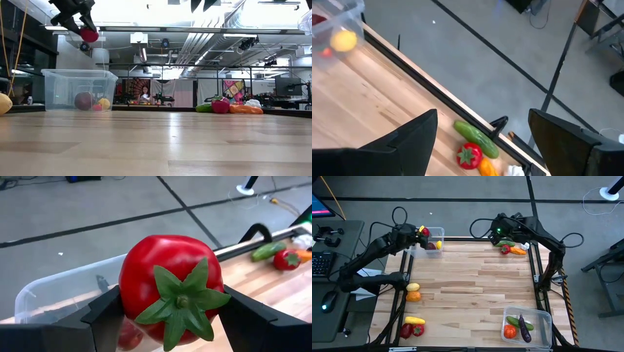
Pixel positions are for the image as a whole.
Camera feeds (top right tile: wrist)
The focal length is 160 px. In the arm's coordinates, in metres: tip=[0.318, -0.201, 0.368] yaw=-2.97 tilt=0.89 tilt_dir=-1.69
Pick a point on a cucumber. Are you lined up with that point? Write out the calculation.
Cucumber: pixel (476, 139)
Where the gripper would land if it went straight down: (428, 155)
Offset right in the image ≈ 0.126 m
Offset up in the image ≈ 0.046 m
Image right, in the arm's axes = (cos(yaw), sin(yaw)) = (cos(-2.97), sin(-2.97)) = (-0.985, -0.171)
Image up, in the arm's axes = (-sin(yaw), cos(yaw)) = (0.171, -0.985)
Move = offset right * image right + offset up * image up = 0.126 * (-0.985, -0.171) + 0.046 * (0.171, -0.985) = (-0.116, -0.067) m
Target = tip + move = (0.318, -0.201) + (-0.116, -0.067) = (0.202, -0.268) m
Length of the move = sqrt((-0.116)^2 + (-0.067)^2) = 0.134 m
Lined up (within 0.02 m)? 0.134 >= 0.02, so no
